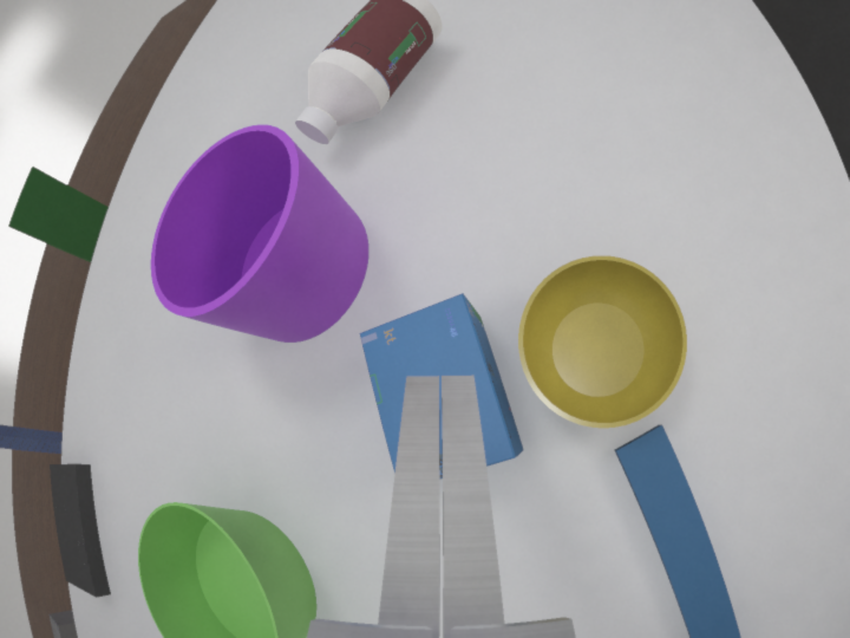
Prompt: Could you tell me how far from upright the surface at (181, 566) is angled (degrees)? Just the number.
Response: 12

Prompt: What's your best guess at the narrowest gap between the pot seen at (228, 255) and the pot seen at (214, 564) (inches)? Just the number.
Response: 4.3

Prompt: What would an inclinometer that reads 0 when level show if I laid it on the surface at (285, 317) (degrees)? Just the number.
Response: 87

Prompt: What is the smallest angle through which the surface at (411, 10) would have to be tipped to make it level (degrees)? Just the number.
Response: 50

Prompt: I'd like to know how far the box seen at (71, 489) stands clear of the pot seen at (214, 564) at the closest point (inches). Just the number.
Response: 7.4

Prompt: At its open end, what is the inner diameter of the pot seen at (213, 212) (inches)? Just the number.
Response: 4.3

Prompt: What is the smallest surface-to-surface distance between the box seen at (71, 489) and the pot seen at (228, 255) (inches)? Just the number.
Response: 11.6

